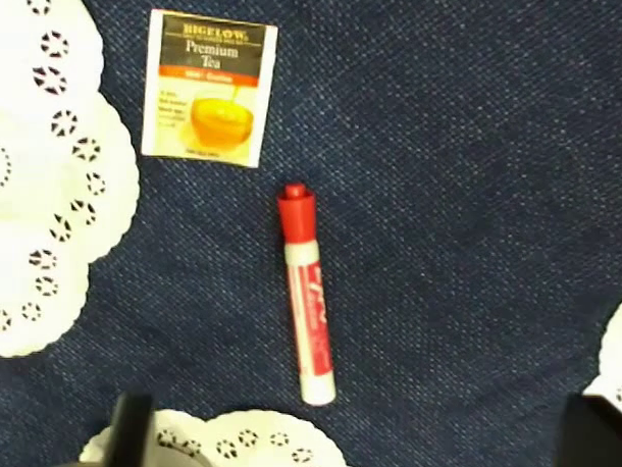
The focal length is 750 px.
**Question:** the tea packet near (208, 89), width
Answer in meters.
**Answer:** about 0.057m

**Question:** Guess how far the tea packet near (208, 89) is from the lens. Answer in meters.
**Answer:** about 0.346m

